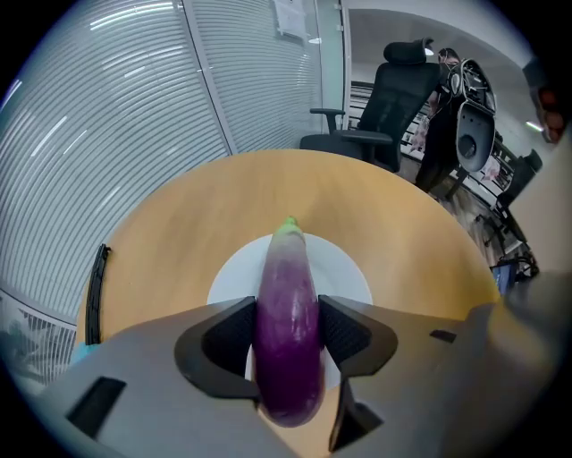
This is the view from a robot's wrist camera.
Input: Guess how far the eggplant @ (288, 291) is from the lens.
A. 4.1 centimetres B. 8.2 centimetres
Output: B
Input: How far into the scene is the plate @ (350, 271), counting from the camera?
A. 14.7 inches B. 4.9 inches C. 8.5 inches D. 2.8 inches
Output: B
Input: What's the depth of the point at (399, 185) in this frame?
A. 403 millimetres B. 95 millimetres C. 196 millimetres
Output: C
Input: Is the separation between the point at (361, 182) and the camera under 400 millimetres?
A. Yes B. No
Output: A
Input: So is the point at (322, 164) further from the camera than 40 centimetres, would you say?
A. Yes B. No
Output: B
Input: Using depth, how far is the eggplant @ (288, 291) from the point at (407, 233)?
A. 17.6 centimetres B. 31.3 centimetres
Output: A
